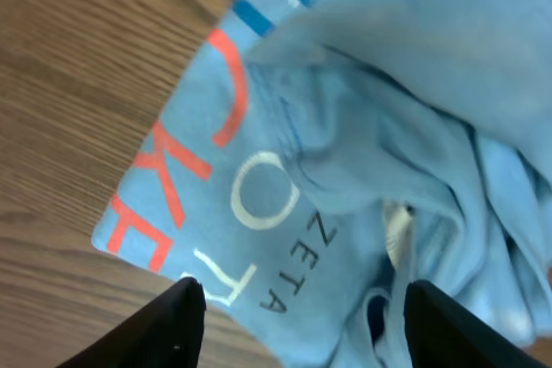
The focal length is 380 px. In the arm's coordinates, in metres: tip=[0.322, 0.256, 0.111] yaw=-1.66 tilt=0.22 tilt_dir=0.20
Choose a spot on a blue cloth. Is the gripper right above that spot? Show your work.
Blue cloth: pixel (304, 100)
Spot straight below the gripper: (315, 197)
Offset right in the picture ~ -0.005 m
Offset up in the picture ~ 0.046 m
Picture right, in the arm's axes = (cos(yaw), sin(yaw)) = (cos(-1.66), sin(-1.66)) = (-0.089, -0.996)
Picture up, in the arm's axes = (-sin(yaw), cos(yaw)) = (0.996, -0.089)
Move = offset right * picture right + offset up * picture up = -0.005 * (-0.089, -0.996) + 0.046 * (0.996, -0.089) = (0.046, 0.001) m
Goal = tip + move = (0.322, 0.256) + (0.046, 0.001) = (0.368, 0.257) m
Distance to move = sqrt(0.046**2 + 0.001**2) = 0.046 m
Lined up (within 0.02 m)? 0.046 >= 0.02, so no
